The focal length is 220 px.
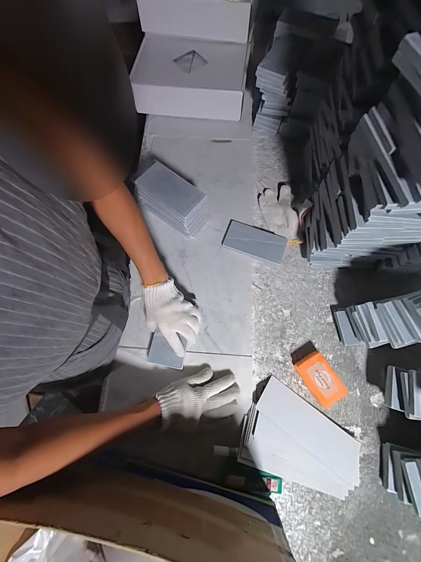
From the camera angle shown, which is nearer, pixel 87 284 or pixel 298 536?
pixel 87 284

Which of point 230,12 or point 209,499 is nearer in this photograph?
point 209,499

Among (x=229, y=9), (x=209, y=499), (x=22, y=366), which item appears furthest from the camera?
(x=229, y=9)

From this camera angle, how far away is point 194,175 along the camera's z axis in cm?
63.5

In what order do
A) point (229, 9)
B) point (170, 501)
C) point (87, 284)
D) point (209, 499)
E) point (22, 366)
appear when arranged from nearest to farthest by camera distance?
point (22, 366) < point (87, 284) < point (170, 501) < point (209, 499) < point (229, 9)

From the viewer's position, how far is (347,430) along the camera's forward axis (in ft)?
1.497

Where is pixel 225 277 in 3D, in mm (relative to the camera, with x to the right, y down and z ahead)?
(36, -8, 536)

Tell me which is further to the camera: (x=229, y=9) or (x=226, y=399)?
(x=229, y=9)

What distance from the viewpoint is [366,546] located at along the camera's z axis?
0.397m

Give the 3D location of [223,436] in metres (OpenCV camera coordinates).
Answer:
(0.026, 0.301, 0.426)

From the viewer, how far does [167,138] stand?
68.6cm

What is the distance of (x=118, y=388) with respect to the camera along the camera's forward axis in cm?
47.1

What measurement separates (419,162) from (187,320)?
41.2cm

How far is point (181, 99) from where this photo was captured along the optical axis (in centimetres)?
66.9

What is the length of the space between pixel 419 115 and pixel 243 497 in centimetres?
60.6

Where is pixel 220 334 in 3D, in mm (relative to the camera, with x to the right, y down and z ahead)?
(23, 121, 498)

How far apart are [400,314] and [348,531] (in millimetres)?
406

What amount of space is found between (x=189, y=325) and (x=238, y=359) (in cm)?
13.4

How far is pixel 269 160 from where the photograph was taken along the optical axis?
663 mm

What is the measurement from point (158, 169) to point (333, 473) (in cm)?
69.6

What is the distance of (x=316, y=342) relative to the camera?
502mm

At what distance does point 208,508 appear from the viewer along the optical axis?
32.7cm

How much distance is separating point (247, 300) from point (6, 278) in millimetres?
432
